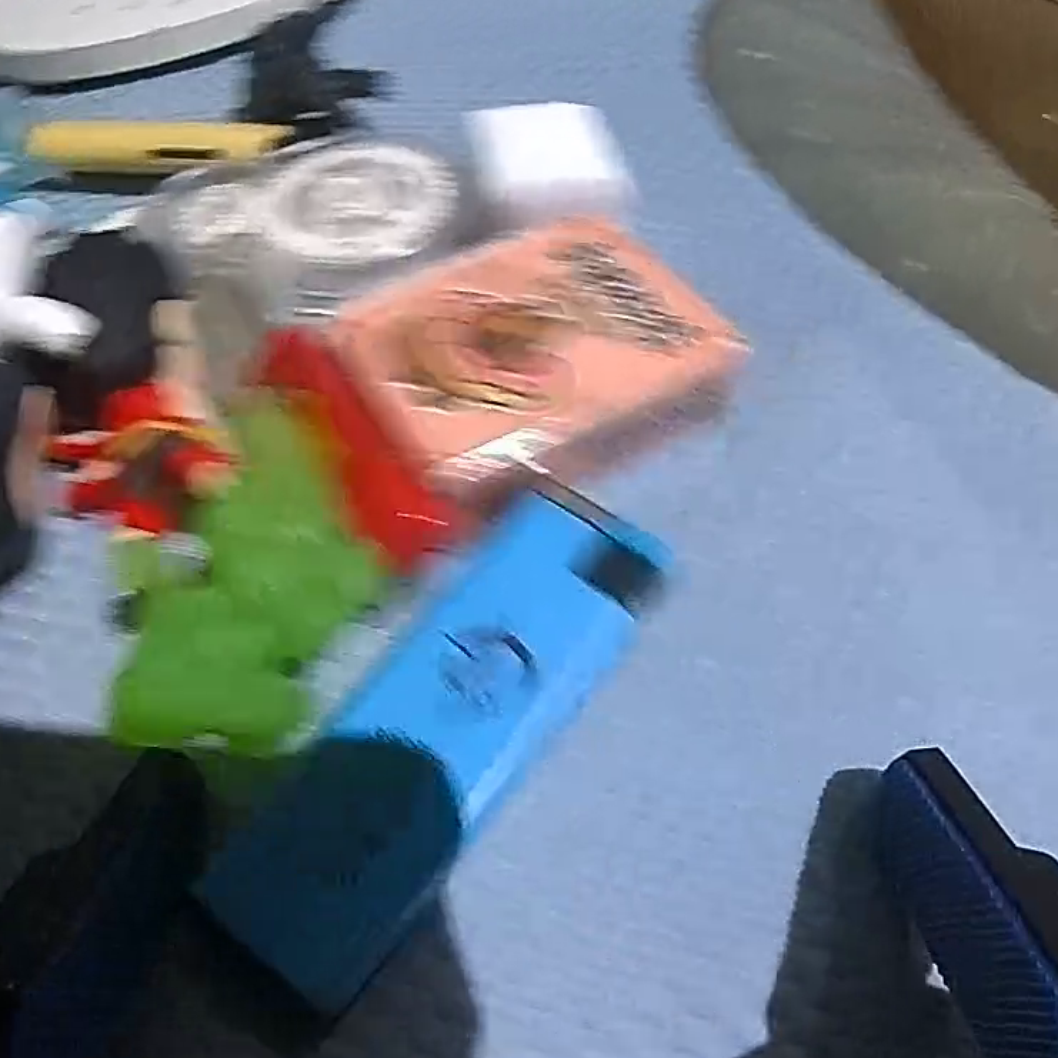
### Which is safer from a crop that removes the bottom part of the photo, the green toy or the blue lighter?
the green toy

### If the photo is trimmed a little at a time from the bottom, which of the blue lighter or the green toy gets cut off first?
the blue lighter

### If a pan meant to centre the blue lighter went the right way but far too far, which edge of the view would the blue lighter drift toward, right or left?
right

